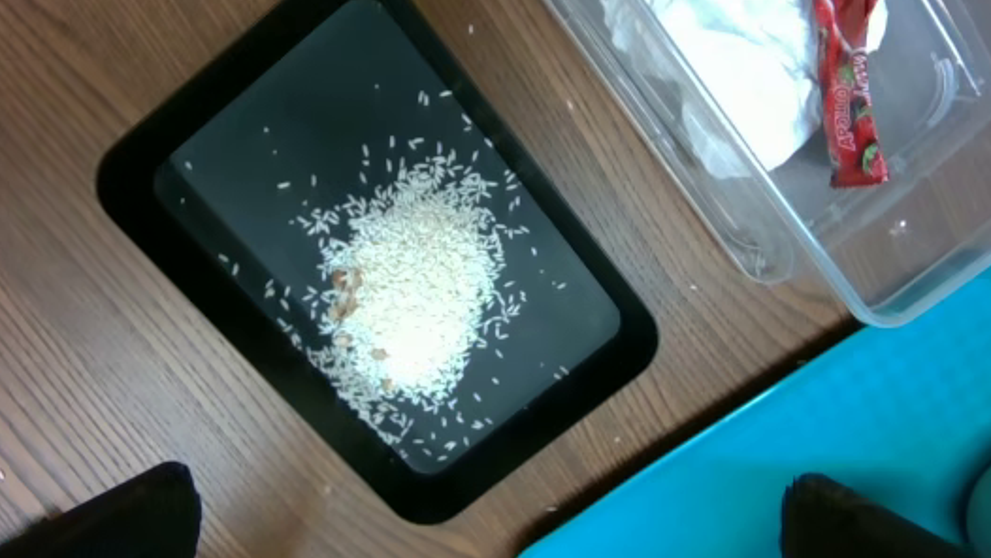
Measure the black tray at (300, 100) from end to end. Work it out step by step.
Actual span ≈ 29.7 cm
Endpoints: (219, 58), (542, 446)
Span in pixels = √((542 - 219)² + (446 - 58)²) = 505 px
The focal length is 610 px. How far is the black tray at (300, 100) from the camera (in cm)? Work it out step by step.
Distance from the camera = focal length · actual span / span in pixels = 610 · 29.7 / 505 = 35.9 cm
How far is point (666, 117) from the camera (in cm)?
35.4
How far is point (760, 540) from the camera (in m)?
0.423
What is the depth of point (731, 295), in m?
0.386
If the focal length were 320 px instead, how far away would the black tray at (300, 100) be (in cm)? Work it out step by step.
Distance from the camera = focal length · actual span / span in pixels = 320 · 29.7 / 505 = 18.8 cm
